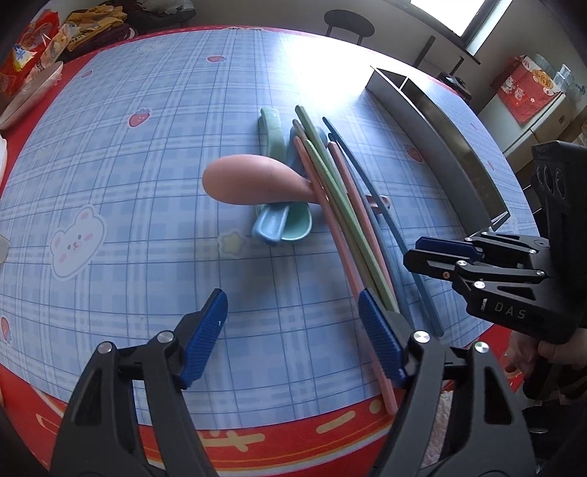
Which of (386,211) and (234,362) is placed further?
(386,211)

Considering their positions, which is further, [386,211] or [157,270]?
[386,211]

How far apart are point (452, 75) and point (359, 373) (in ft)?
6.491

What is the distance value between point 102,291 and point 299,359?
14.4 cm

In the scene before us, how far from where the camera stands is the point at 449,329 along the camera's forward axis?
0.533ft

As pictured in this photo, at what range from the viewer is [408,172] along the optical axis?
226mm

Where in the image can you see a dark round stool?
(348,21)

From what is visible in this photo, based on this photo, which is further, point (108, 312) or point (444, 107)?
point (444, 107)

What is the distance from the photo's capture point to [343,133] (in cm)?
22.5

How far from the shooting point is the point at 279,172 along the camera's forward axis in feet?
0.444

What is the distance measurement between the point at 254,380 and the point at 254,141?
0.189 metres

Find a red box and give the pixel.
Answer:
(528,88)

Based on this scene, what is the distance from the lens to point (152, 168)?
6.16 inches

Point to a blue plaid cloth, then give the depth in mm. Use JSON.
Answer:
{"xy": [146, 183], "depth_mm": 150}

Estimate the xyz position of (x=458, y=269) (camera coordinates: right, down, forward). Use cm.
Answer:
(10.8, 2.2, 11.8)

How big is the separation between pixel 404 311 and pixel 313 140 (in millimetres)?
147

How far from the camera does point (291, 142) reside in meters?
0.169

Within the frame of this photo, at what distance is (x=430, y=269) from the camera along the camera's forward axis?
0.456ft

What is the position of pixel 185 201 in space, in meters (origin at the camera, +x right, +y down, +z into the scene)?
(-0.080, -0.026, 0.153)

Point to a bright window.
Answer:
(458, 10)

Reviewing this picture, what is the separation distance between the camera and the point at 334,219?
0.486 feet
